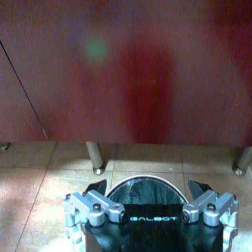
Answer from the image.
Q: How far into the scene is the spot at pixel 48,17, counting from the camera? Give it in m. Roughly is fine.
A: Estimated at 0.36 m.
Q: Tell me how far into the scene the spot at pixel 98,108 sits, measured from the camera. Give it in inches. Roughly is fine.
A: 19 in or so.
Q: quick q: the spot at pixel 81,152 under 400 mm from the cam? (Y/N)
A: N
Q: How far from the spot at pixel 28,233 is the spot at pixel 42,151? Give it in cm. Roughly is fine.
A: I get 29 cm.
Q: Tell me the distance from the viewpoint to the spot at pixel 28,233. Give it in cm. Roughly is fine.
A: About 64 cm from the camera.
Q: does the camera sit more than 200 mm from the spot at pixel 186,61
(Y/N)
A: Y
